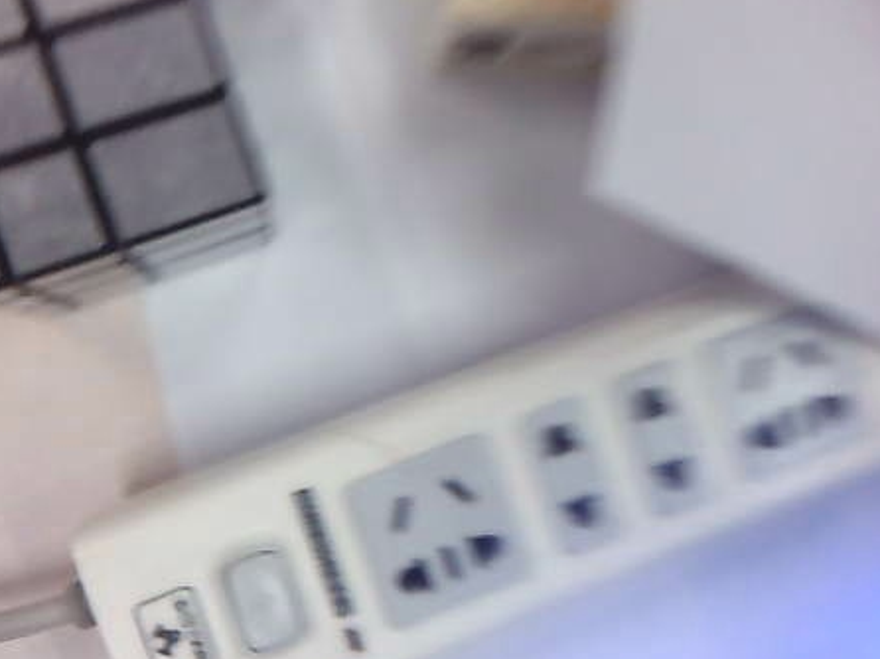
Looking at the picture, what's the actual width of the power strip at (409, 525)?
It's about 5.4 cm across.
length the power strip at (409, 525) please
I'd guess 18.1 cm.
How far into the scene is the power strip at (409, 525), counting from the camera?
The camera is 19.6 cm from the power strip at (409, 525).
